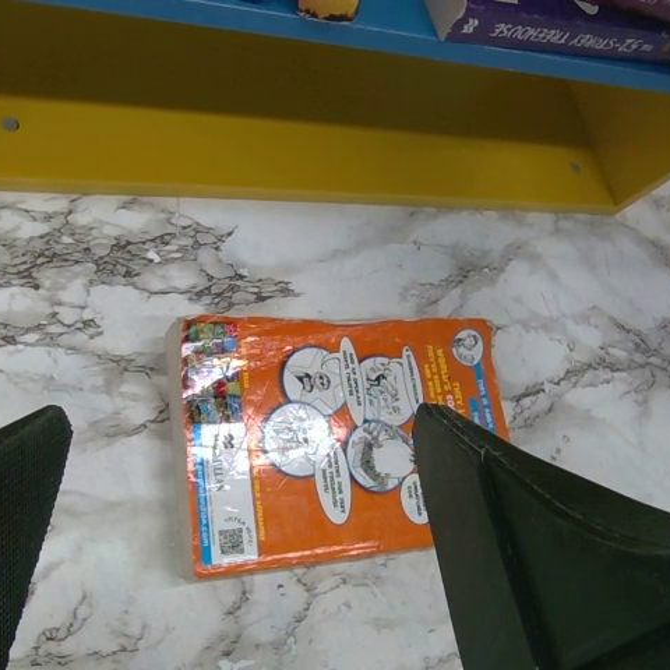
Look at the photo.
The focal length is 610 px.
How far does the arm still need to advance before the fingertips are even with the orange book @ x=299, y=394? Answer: Roughly 0.105 meters.
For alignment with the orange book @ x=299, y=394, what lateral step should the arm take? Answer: Maybe 0.024 meters to the right.
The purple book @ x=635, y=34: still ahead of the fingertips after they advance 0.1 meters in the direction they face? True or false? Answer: True.
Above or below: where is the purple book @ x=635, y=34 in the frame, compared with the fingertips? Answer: In the frame, the purple book @ x=635, y=34 is above the fingertips.
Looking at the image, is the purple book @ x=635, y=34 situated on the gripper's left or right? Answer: Looks like right.
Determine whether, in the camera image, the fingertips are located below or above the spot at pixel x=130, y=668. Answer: In the camera image, the fingertips are above the spot at pixel x=130, y=668.
